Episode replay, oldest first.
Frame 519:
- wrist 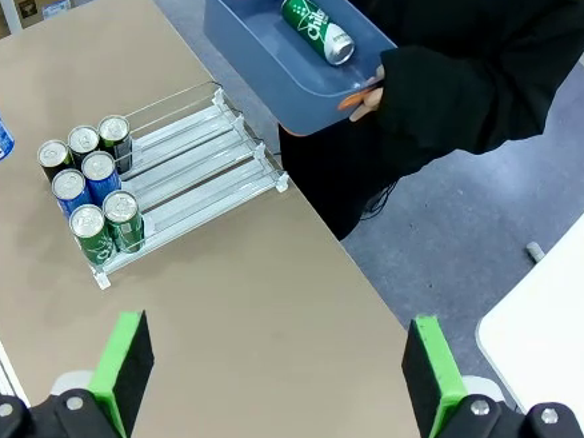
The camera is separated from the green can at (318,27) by 70.5 centimeters.
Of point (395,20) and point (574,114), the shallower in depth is point (395,20).
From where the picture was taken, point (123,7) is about 101.7 centimeters away.
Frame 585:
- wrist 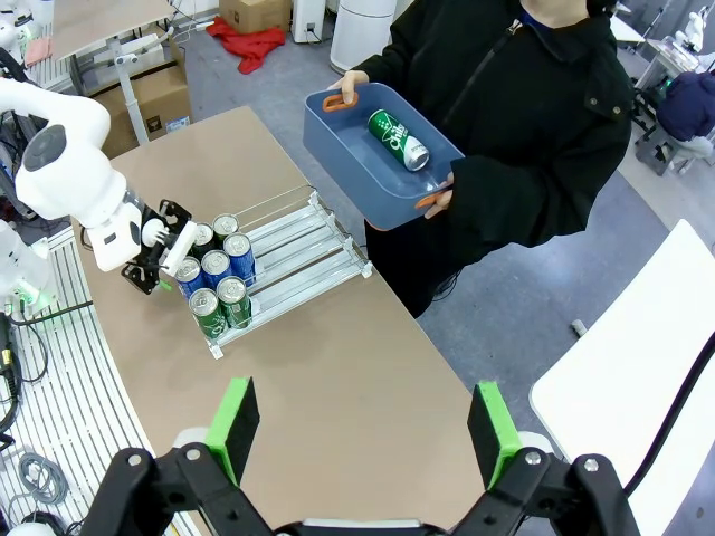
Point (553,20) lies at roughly 49.0 centimeters from the camera.
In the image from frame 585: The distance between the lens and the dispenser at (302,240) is 90.0 centimeters.
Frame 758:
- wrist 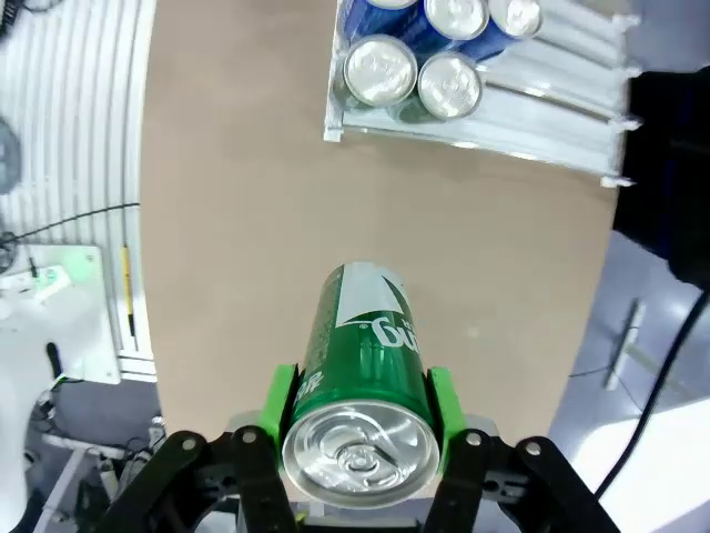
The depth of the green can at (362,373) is 11.6 centimeters.
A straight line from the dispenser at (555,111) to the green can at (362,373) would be 43.7 centimeters long.
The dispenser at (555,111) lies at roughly 40.6 centimeters from the camera.
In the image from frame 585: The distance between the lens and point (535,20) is 51.1 centimeters.
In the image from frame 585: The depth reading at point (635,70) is 391.8 centimeters.
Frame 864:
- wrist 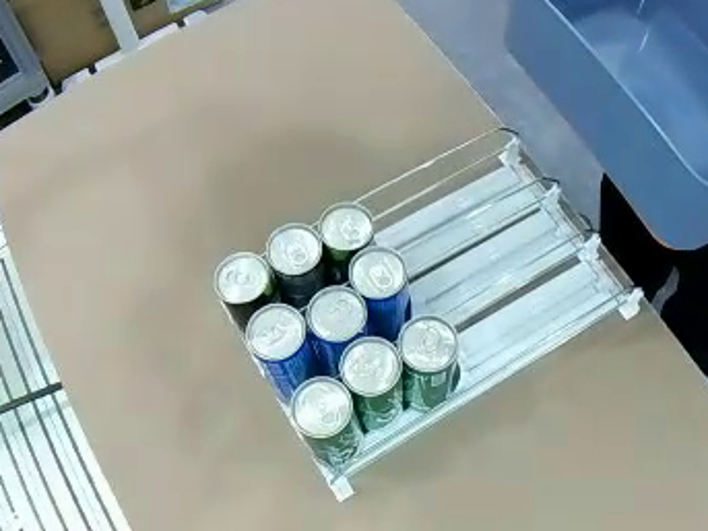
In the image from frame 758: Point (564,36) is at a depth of 37.4 centimeters.
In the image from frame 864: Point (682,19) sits 62.6 centimeters from the camera.
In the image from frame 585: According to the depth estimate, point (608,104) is 51.0 centimeters from the camera.
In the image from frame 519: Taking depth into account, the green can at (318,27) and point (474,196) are 158.1 centimeters apart.
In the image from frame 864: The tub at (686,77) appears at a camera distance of 61.8 centimeters.
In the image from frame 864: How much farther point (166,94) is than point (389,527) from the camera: 26.2 centimeters.
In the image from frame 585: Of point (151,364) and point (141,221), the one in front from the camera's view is point (141,221).
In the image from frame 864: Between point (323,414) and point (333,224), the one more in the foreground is point (323,414).
